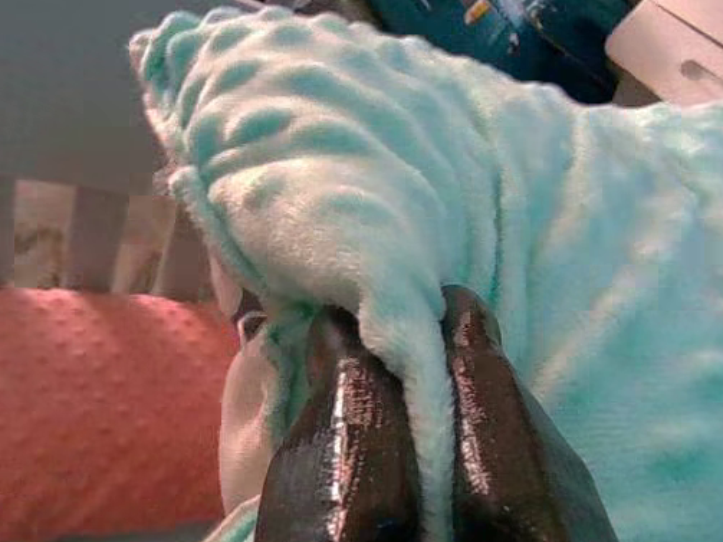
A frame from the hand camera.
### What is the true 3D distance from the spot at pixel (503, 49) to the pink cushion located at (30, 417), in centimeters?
approximately 77.1 cm

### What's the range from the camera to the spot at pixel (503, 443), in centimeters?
approximately 6.2 cm

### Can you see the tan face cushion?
no

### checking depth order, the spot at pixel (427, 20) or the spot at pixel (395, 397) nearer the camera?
the spot at pixel (395, 397)

